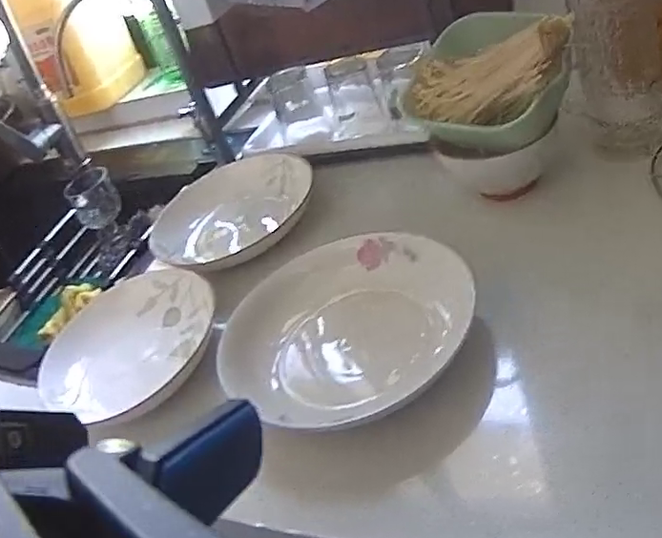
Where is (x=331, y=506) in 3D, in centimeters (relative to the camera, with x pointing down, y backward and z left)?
(15.2, -43.7, 0.4)

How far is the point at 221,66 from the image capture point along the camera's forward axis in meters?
0.835

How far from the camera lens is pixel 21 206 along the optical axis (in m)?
1.199

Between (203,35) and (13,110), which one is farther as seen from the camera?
(13,110)

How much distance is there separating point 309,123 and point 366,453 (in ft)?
1.591

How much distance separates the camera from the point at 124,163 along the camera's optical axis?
1017mm

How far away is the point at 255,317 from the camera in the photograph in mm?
574

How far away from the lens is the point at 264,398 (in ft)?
1.679

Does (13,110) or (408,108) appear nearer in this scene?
(408,108)

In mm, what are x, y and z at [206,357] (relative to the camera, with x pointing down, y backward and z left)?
(75, -594, 108)

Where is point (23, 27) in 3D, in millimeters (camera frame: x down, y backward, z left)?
(-374, -1026, 518)

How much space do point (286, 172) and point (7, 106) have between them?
76.5cm

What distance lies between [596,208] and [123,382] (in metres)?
0.442

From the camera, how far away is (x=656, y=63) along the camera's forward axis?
1.771ft

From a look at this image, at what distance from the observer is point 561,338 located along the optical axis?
1.550 feet

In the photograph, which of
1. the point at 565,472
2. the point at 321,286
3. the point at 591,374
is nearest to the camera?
the point at 565,472

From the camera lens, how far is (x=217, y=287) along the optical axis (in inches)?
26.37

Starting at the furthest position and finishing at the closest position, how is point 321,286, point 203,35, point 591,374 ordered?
point 203,35
point 321,286
point 591,374

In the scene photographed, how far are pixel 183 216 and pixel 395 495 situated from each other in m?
0.439

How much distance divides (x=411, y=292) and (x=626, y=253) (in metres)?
0.172

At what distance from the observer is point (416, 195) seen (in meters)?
0.673

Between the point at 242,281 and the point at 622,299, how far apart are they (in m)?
0.348
